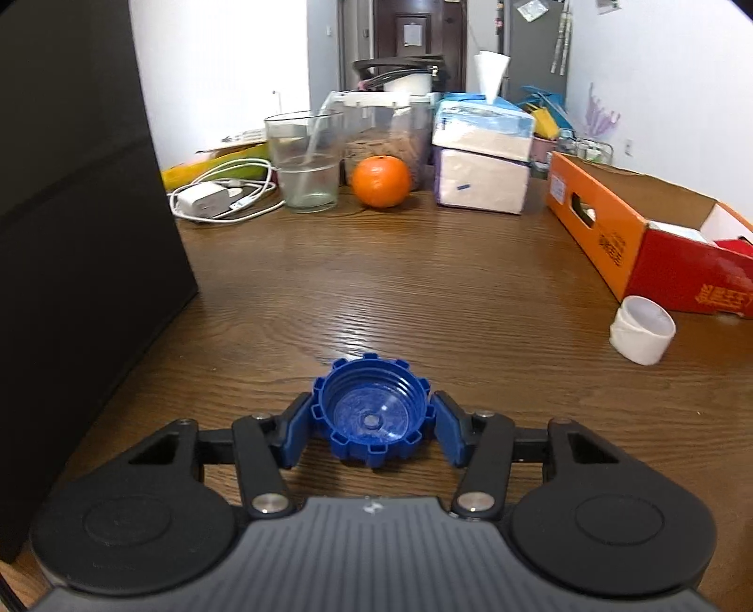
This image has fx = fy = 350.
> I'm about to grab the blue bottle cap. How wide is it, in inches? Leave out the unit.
1.9
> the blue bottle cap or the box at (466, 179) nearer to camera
blue bottle cap
